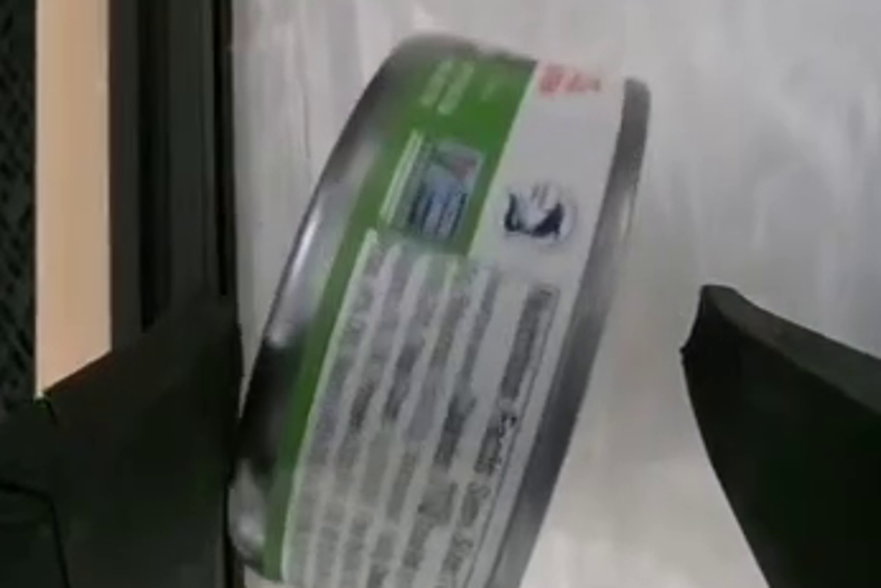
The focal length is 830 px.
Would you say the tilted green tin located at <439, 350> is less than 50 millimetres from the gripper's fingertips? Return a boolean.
True

